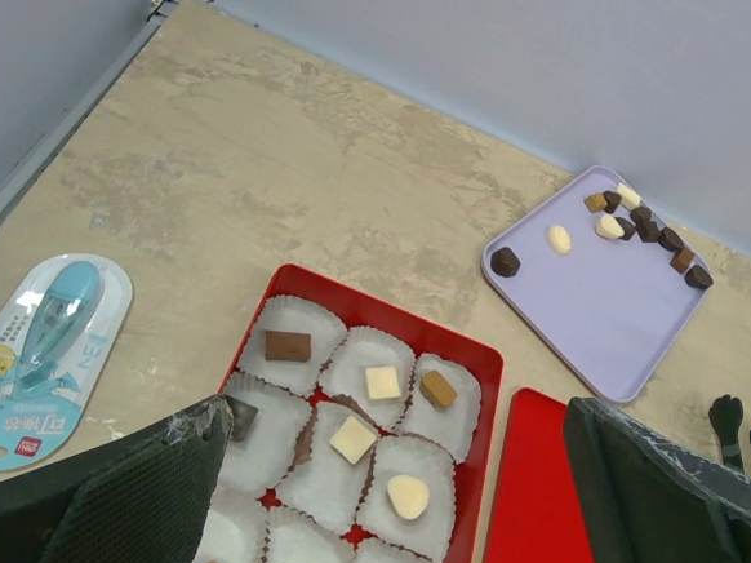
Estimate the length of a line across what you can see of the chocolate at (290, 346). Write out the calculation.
Actual span ≈ 3.5 cm
Edge pixels: (265, 345), (310, 347)
Span in pixels = √((310 − 265)² + (347 − 345)²) = 45 px
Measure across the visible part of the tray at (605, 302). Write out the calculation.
Actual span ≈ 22.8 cm
Edge pixels: (538, 207), (656, 365)
Span in pixels = √((656 − 538)² + (365 − 207)²) = 197 px
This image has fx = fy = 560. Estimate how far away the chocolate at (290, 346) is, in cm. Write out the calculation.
Depth = focal length × actual span / span in pixels = 560 × 3.5 / 45 = 43.6 cm
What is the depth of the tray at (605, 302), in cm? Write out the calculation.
Depth = focal length × actual span / span in pixels = 560 × 22.8 / 197 = 64.8 cm
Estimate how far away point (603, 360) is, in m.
0.59
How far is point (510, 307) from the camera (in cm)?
57.7
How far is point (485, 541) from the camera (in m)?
0.45
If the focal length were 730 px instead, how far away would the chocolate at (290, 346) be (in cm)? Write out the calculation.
Depth = focal length × actual span / span in pixels = 730 × 3.5 / 45 = 56.8 cm
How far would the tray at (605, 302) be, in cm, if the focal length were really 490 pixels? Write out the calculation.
Depth = focal length × actual span / span in pixels = 490 × 22.8 / 197 = 56.7 cm
